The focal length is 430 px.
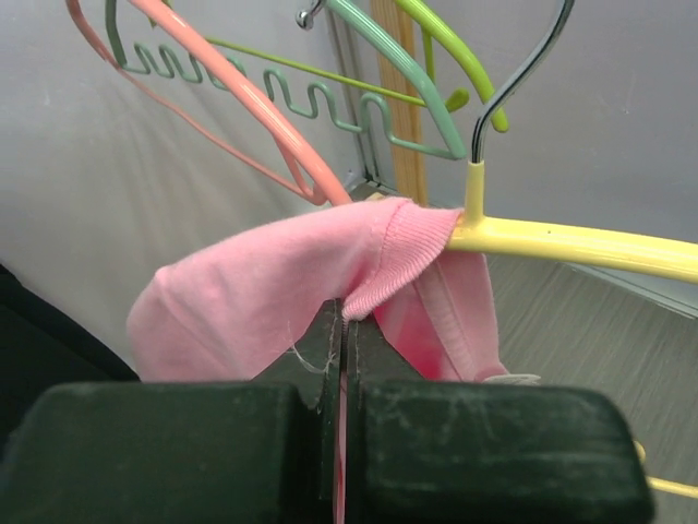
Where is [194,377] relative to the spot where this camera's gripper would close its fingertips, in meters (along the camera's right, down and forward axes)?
(-0.071, 0.036, 0.051)

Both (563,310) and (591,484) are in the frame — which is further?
(563,310)

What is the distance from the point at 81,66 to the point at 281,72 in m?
0.280

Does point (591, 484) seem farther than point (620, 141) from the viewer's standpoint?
No

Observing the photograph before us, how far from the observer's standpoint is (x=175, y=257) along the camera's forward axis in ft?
2.177

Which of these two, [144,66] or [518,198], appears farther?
[518,198]

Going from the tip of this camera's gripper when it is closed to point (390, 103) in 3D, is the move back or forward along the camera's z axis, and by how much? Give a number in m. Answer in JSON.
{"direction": "forward", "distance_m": 0.354}

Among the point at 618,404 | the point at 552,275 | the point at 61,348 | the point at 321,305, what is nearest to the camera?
the point at 321,305

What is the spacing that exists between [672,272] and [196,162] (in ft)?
2.040

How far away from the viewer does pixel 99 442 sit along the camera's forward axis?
3.1 centimetres

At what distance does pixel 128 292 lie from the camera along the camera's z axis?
0.632 m

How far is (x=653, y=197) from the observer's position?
0.535 m

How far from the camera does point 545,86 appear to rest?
21.21 inches

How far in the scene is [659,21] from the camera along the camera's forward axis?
1.382ft

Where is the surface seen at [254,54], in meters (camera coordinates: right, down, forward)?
(-0.133, -0.296, 0.599)

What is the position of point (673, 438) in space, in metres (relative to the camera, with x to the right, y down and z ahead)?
(0.347, 0.186, 0.453)

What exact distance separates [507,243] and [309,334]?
5.7 cm

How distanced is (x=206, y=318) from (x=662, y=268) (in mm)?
147

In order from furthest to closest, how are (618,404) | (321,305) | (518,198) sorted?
(518,198) > (618,404) > (321,305)

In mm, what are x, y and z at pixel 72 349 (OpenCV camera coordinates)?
(-274, 85, 419)

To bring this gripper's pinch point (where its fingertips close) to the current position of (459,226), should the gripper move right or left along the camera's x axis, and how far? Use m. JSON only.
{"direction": "right", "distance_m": 0.032}

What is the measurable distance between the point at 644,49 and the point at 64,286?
0.744 m

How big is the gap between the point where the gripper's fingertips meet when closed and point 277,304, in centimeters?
2.3

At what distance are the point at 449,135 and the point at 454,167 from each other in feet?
1.657

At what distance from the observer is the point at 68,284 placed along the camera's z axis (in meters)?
0.566

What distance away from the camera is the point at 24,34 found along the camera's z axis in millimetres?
434

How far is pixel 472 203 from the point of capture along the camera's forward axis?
0.362 feet
